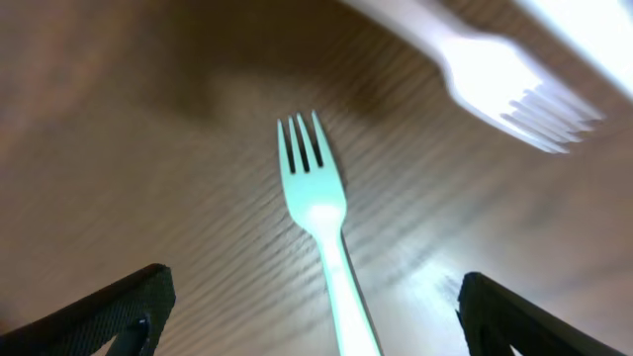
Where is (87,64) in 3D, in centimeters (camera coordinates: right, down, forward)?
(-10.0, -4.9, 14.1)

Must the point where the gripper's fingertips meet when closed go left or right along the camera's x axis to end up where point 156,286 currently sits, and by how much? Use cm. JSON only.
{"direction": "left", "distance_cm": 4.4}

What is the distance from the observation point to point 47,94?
0.146m

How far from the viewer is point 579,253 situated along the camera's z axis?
15.0cm

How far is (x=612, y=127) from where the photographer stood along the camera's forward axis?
132 mm

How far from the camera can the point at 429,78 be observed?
131 mm

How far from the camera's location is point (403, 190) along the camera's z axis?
0.481 ft

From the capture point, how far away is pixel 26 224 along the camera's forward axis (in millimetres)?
169

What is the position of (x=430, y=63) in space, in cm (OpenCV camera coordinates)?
(4.7, -4.6, 13.0)

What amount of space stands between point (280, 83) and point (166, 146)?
6.2 cm

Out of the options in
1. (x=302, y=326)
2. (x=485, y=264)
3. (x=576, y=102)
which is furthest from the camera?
(x=302, y=326)

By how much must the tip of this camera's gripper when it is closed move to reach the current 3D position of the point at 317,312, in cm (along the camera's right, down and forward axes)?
(0.3, 3.8, 7.7)

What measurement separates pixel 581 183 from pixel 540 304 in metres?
0.064

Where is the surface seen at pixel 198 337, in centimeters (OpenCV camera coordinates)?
(-6.6, 9.3, 18.4)

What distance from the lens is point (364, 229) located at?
154 mm

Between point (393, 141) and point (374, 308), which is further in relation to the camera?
point (374, 308)

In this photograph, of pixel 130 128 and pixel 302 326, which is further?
pixel 302 326

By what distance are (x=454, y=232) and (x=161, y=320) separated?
4.97 inches

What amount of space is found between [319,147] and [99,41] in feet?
0.347

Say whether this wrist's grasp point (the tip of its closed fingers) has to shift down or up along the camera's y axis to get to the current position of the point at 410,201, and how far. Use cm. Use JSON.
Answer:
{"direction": "up", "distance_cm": 2.3}

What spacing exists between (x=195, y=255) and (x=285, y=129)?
0.083 metres

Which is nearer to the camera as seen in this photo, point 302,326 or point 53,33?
point 53,33

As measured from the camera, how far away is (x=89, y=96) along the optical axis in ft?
0.475

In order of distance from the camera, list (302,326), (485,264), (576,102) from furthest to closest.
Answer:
(302,326) > (485,264) > (576,102)

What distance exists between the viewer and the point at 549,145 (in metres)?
0.136

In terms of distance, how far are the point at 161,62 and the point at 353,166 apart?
3.74 inches

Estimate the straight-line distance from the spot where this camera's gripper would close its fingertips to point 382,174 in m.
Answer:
0.069
